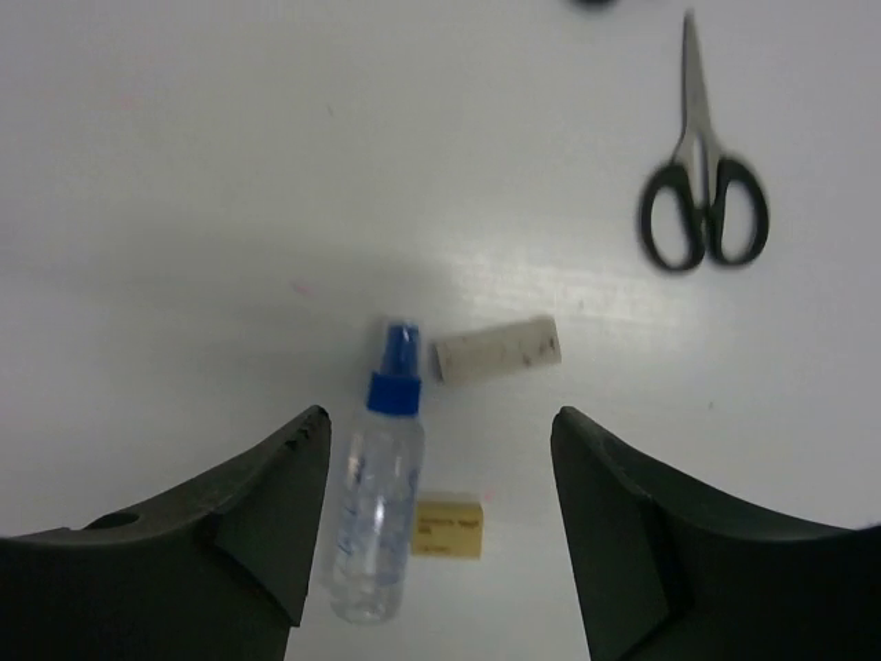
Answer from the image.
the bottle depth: 0.249m
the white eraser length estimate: 0.054m
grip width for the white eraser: 0.021m
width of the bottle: 0.033m
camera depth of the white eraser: 0.239m
